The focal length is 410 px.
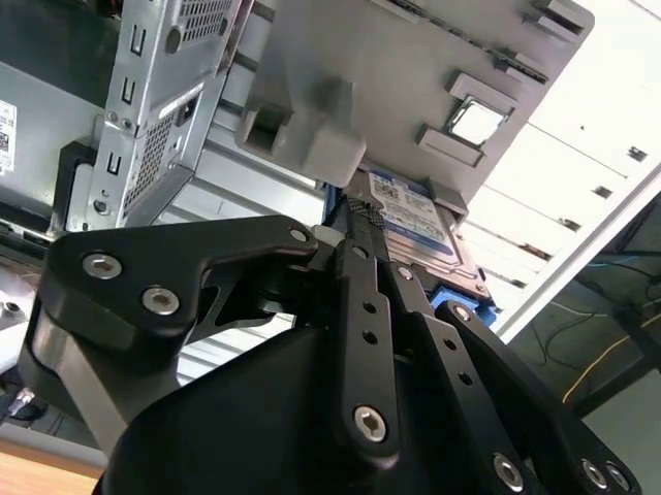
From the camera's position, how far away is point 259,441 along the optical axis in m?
0.06

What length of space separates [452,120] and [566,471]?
0.30 meters

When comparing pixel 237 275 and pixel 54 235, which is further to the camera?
pixel 54 235

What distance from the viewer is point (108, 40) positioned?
0.28 meters

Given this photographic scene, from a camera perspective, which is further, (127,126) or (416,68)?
(416,68)

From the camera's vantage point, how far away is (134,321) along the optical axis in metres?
0.07

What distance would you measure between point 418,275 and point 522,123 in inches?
7.43

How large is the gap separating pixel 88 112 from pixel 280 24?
0.17 metres

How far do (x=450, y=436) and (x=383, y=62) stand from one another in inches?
11.95

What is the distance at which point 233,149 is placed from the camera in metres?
0.37

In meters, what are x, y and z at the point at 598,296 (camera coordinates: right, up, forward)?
(0.940, -0.178, 1.412)

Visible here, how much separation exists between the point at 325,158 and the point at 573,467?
0.565 feet

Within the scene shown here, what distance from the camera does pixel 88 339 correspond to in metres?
0.07

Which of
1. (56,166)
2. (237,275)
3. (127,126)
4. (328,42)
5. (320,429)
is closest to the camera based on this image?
(320,429)

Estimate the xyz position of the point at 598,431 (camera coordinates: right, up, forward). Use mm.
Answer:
(1135, -784, 1703)

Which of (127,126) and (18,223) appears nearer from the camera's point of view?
(127,126)

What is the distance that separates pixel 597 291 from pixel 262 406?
164.5 cm

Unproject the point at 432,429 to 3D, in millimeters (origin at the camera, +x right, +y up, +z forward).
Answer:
(19, -35, 77)

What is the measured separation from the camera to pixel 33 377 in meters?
0.08

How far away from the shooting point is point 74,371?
0.07 meters

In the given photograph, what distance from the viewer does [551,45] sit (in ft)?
1.00

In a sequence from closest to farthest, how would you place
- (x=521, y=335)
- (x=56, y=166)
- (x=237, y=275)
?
1. (x=237, y=275)
2. (x=56, y=166)
3. (x=521, y=335)

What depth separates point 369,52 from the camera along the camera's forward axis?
314 millimetres
